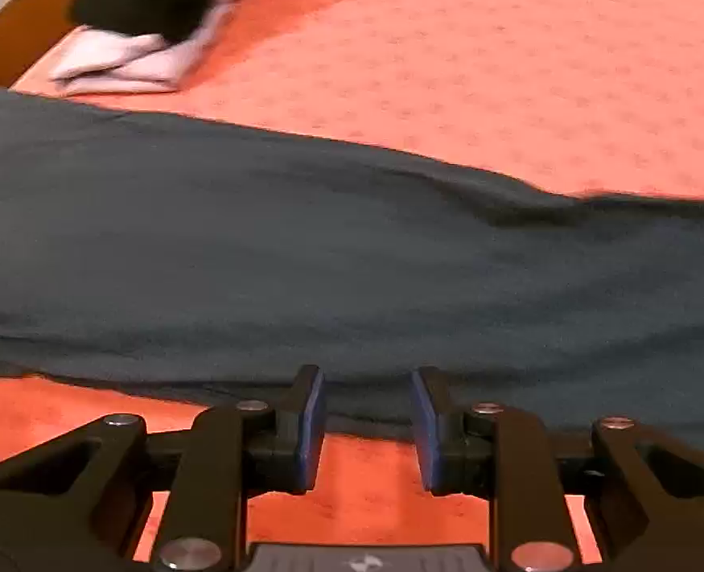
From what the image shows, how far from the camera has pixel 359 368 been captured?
0.27 m

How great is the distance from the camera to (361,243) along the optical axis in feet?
0.97

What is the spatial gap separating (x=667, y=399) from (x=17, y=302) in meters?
0.35

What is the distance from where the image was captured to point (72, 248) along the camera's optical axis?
1.097 feet

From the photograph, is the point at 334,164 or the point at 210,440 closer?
the point at 210,440

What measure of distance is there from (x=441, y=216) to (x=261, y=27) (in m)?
0.24

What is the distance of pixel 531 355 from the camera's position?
25.1 cm

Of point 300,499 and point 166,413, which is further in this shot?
point 166,413

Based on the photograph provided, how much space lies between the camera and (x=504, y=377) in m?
0.25

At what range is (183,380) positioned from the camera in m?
0.28

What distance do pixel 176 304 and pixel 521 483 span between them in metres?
0.25

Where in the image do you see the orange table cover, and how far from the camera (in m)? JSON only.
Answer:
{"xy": [544, 30], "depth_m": 0.365}

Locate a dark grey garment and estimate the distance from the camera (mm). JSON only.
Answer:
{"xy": [383, 245], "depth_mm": 293}

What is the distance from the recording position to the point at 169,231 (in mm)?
326

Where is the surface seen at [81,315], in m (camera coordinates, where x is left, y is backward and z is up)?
(0.149, -0.307, -0.018)

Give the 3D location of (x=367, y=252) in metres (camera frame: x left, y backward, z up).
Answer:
(-0.007, -0.292, 0.017)

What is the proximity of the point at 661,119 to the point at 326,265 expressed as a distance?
0.704 ft

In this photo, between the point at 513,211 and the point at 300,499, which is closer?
the point at 300,499

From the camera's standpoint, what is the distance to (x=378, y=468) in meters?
0.25
